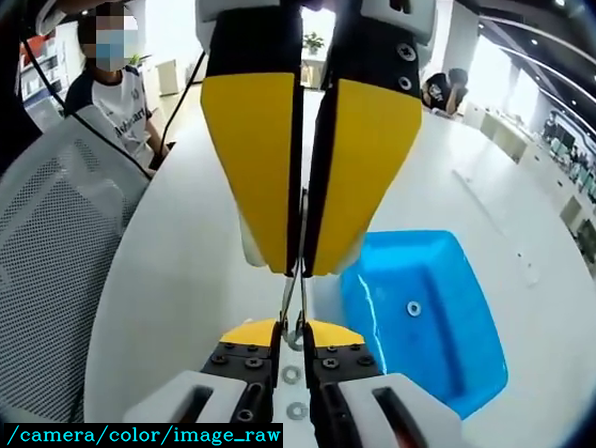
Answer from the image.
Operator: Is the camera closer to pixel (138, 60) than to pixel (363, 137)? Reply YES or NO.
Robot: NO.
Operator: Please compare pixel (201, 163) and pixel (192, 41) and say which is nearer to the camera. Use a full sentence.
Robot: Checking pixel (201, 163) against pixel (192, 41), the one with less depth is pixel (201, 163).
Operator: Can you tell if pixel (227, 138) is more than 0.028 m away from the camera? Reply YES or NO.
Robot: YES.
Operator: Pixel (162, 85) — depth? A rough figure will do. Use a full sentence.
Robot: The camera sees pixel (162, 85) at a depth of 2.9 m.
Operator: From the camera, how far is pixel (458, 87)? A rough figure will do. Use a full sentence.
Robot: The distance between the lens and pixel (458, 87) is 1.4 m.
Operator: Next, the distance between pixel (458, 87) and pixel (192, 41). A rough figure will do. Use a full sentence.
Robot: The straight-line distance between pixel (458, 87) and pixel (192, 41) is 4.1 m.
